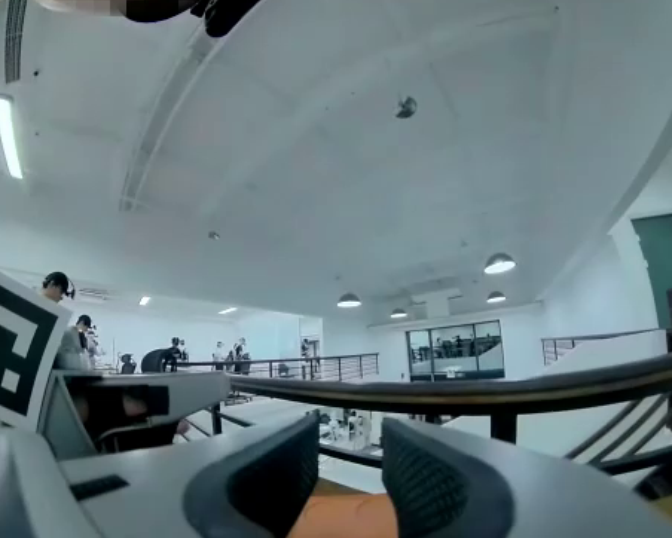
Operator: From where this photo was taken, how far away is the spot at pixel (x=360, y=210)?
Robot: 339.2cm
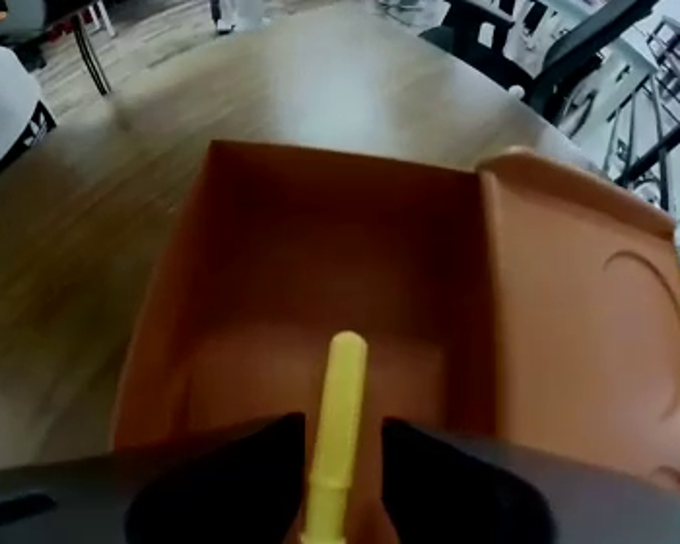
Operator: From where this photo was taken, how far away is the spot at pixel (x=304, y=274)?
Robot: 14.8cm
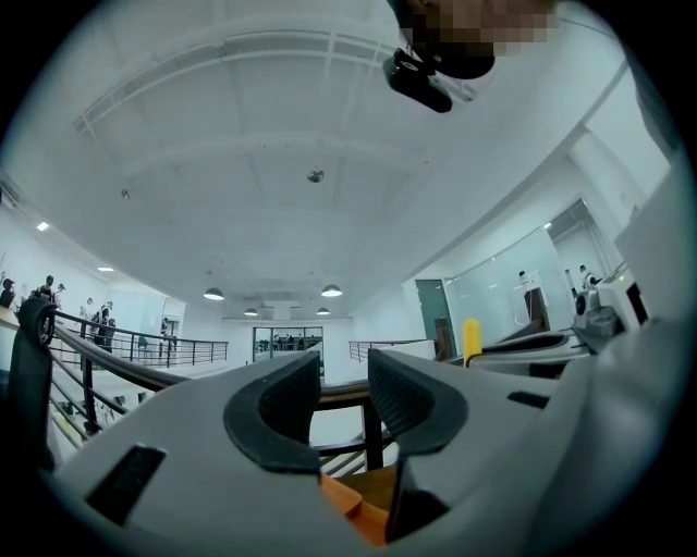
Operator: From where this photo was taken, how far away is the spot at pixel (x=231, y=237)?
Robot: 291.3cm
